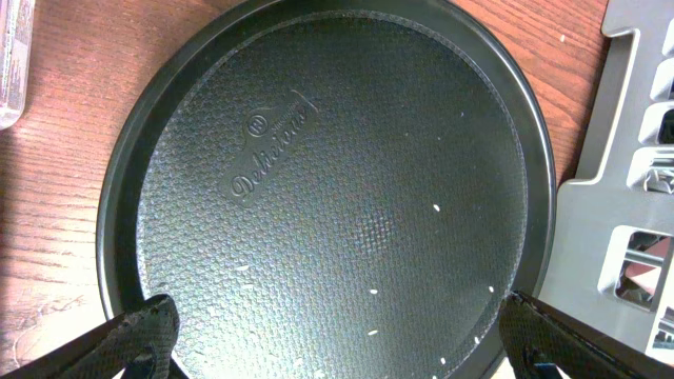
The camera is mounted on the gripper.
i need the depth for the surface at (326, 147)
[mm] 246 mm
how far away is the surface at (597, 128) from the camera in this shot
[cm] 33.5 cm
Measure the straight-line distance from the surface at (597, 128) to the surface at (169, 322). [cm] 39.9 cm
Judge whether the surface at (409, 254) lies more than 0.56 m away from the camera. no
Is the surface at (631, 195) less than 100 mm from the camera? no
